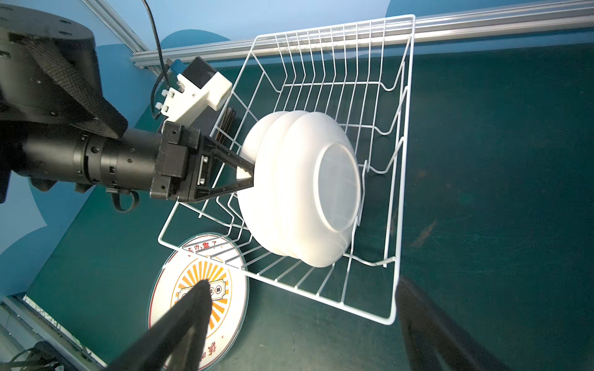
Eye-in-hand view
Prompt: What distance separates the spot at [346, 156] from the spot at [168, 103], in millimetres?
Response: About 242 millimetres.

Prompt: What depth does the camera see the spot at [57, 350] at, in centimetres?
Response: About 41.1 centimetres.

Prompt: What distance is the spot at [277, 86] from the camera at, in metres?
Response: About 0.554 metres.

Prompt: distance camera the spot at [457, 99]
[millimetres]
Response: About 399 millimetres.

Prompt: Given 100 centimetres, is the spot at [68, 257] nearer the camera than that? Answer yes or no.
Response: Yes.

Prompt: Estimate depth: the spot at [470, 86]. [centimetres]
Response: About 40.2 centimetres.

